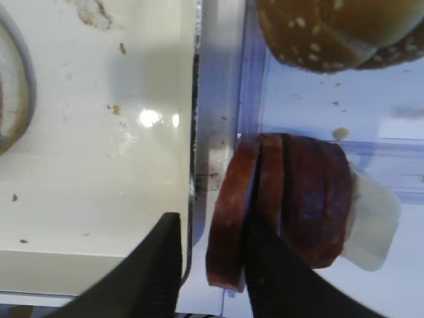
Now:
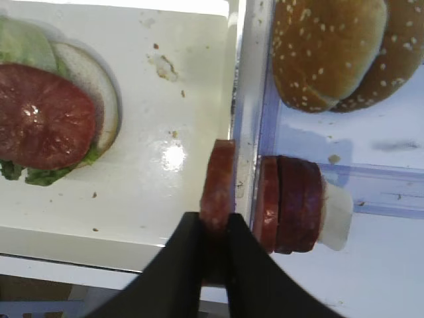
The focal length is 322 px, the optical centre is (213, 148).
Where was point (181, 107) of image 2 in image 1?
[122, 69]
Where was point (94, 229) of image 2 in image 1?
[22, 241]
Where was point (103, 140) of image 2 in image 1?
[5, 125]
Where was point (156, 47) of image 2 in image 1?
out of view
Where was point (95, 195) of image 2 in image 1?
[15, 198]
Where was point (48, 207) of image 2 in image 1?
out of view
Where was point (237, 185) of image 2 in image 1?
[210, 174]
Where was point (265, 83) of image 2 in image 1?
[244, 28]
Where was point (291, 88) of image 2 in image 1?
[291, 29]
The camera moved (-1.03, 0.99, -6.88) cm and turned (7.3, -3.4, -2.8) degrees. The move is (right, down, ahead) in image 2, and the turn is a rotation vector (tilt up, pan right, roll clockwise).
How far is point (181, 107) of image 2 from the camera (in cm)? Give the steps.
In image 1: (122, 69)
Lens distortion: small
With the camera's turn undone = (122, 69) rotated by (-7.3, 3.4, 2.8) degrees = (147, 109)
Parallax in x = 147 - 181 = -34 px
Pixels from centre = 147 - 213 = -66 px
Depth = (focal length · move right - pixels from centre · move ahead) / parallax = (322 · (-1.03) - (-66) · (-6.88)) / (-34) = (-331.66 - 454.08) / (-34) = -785.74 / (-34) = 23.1 cm
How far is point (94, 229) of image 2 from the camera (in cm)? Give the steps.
In image 1: (22, 241)
Lens distortion: small
With the camera's turn undone = (22, 241) rotated by (-7.3, 3.4, 2.8) degrees = (34, 274)
Parallax in x = 34 - 94 = -60 px
Pixels from centre = 34 - 213 = -179 px
Depth = (focal length · move right - pixels from centre · move ahead) / parallax = (322 · (-1.03) - (-179) · (-6.88)) / (-60) = (-331.66 - 1231.52) / (-60) = -1563.18 / (-60) = 26.1 cm
